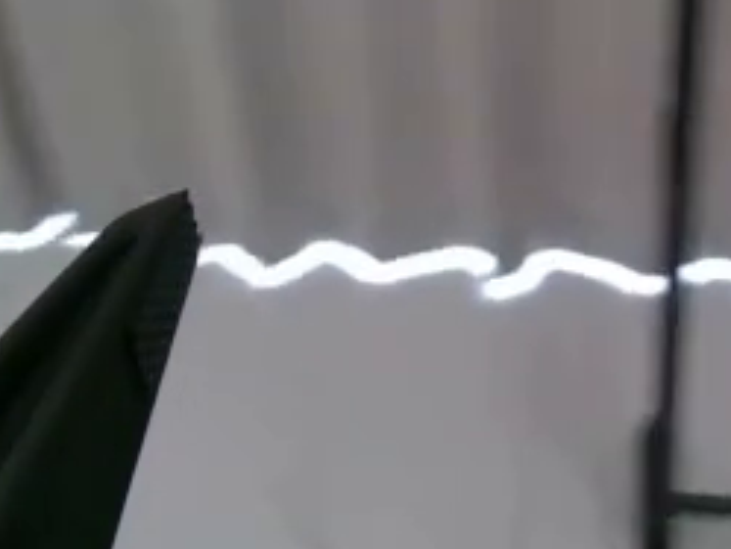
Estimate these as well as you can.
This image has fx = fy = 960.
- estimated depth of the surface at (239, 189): 151 centimeters
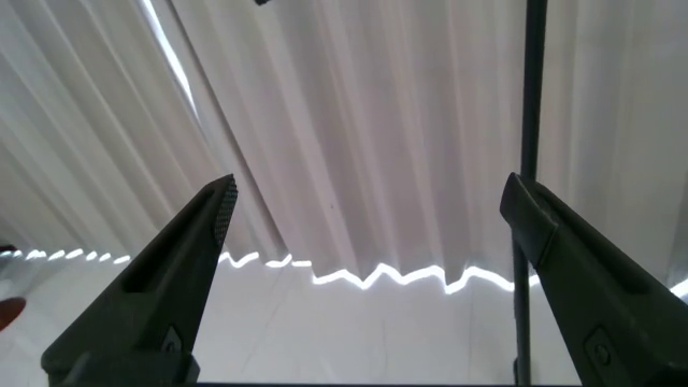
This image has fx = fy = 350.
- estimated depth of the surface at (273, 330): 134 centimeters
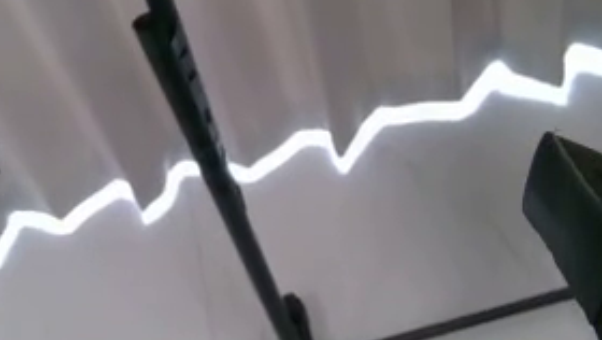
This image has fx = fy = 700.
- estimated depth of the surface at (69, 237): 132 centimeters
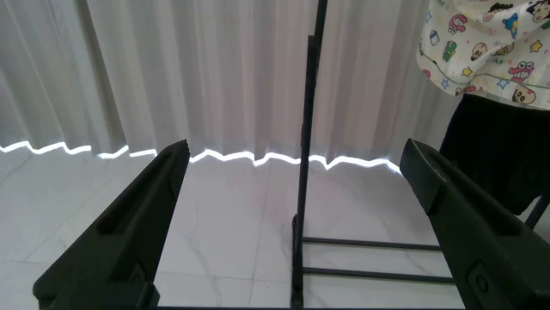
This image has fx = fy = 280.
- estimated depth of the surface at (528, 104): 60 centimeters
